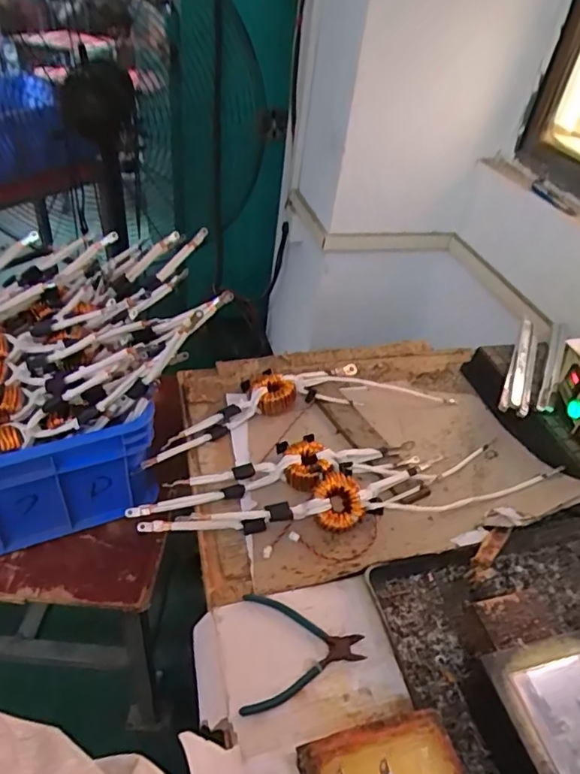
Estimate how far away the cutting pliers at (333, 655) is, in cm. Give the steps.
Edge pixels: (240, 715), (363, 636)
True span across the view ≈ 16.2 cm
Span in the image = √((363 − 240)² + (715 − 636)²) = 146 px
Focal length ≈ 530 px
Distance = focal length × true span / span in the image = 530 × 16.2 / 146 = 58.8 cm
